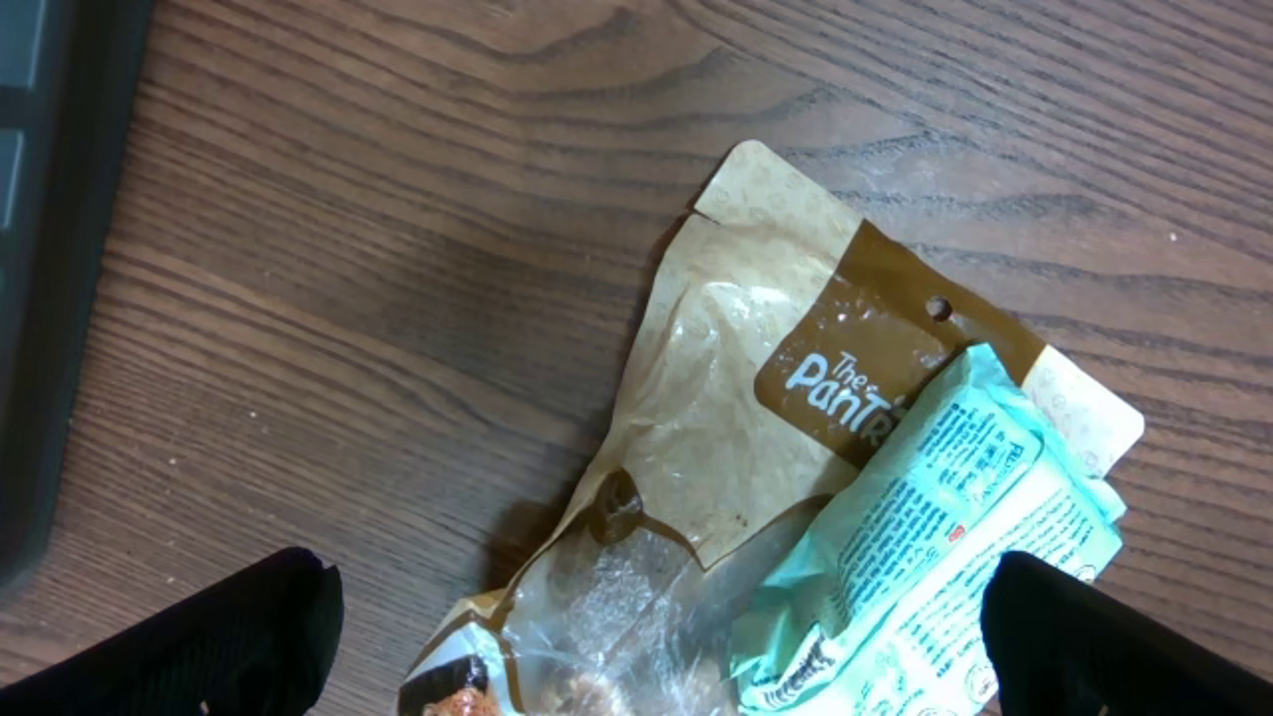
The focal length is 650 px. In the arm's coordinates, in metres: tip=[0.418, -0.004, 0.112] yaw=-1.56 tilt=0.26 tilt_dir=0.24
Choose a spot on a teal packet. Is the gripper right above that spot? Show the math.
Teal packet: at (856, 643)
Going straight down, the gripper lands at: (654, 414)
Error right in the picture: about 0.056 m
Error up in the picture: about -0.057 m
Picture right, in the arm's axes = (cos(yaw), sin(yaw)) = (cos(-1.56), sin(-1.56)) = (0.011, -1.000)
Picture up, in the arm's axes = (-sin(yaw), cos(yaw)) = (1.000, 0.011)
Move = error right * picture right + error up * picture up = 0.056 * (0.011, -1.000) + (-0.057) * (1.000, 0.011) = (-0.056, -0.057) m
Goal = tip + move = (0.418, -0.004) + (-0.056, -0.057) = (0.362, -0.061) m
Length of the move = sqrt((-0.056)^2 + (-0.057)^2) = 0.080 m
Lined up (within 0.02 m)? 0.080 >= 0.02, so no
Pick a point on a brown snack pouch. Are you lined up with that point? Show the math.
Brown snack pouch: at (806, 325)
Going straight down, the gripper lands at: (654, 414)
Error right in the picture: about 0.042 m
Error up in the picture: about 0.026 m
Picture right, in the arm's axes = (cos(yaw), sin(yaw)) = (cos(-1.56), sin(-1.56)) = (0.011, -1.000)
Picture up, in the arm's axes = (-sin(yaw), cos(yaw)) = (1.000, 0.011)
Move = error right * picture right + error up * picture up = 0.042 * (0.011, -1.000) + 0.026 * (1.000, 0.011) = (0.026, -0.042) m
Goal = tip + move = (0.418, -0.004) + (0.026, -0.042) = (0.444, -0.046) m
Length of the move = sqrt(0.026^2 + (-0.042)^2) = 0.049 m
Lined up (within 0.02 m)? 0.049 >= 0.02, so no
